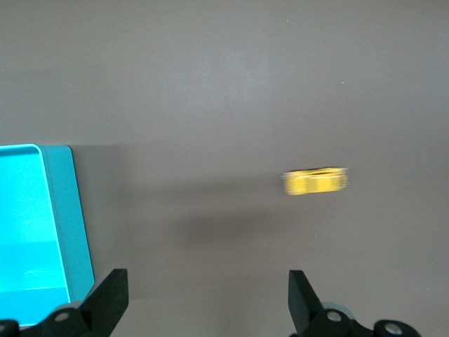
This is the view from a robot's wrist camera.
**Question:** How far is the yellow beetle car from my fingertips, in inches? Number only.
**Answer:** 16.7

